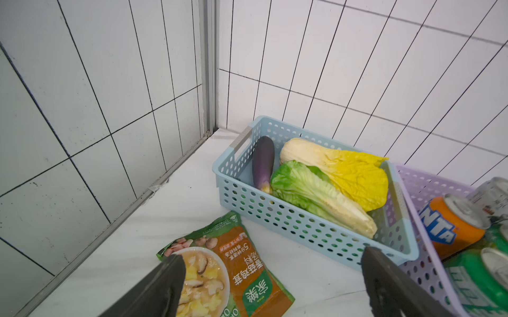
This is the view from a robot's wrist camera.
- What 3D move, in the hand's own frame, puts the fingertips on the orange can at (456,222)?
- right: 27.1 centimetres, down: 10.0 centimetres, forward: 12.3 centimetres
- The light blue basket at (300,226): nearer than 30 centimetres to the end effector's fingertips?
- yes
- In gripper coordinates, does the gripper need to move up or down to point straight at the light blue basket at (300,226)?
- down
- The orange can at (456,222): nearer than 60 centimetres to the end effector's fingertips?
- yes
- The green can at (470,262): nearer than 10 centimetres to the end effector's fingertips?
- no
